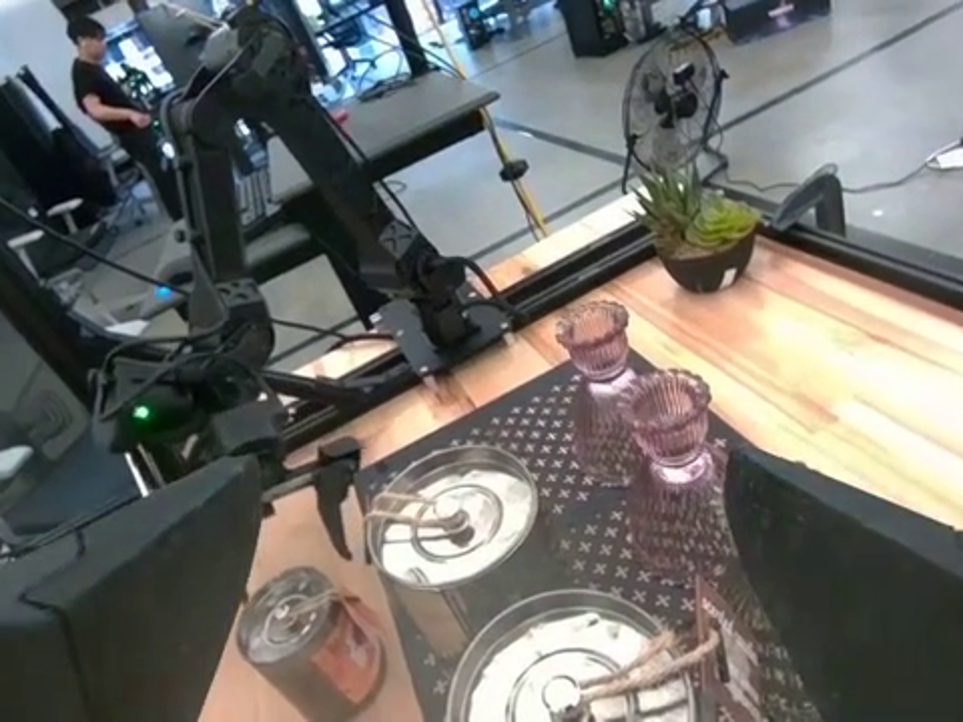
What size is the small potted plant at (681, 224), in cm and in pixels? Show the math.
Physical span ≈ 13.4 cm
Edge pixels: (639, 197), (745, 266)
Apparent span = √((745 - 639)² + (266 - 197)²) = 126 px
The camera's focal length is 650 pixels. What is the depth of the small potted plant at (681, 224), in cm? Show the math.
Distance from the camera = focal length · physical span / apparent span = 650 · 13.4 / 126 = 69.1 cm
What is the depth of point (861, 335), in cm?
57.2
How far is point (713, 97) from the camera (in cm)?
280.4
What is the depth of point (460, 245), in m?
3.22
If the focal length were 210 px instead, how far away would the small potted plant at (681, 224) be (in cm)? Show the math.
Distance from the camera = focal length · physical span / apparent span = 210 · 13.4 / 126 = 22.3 cm
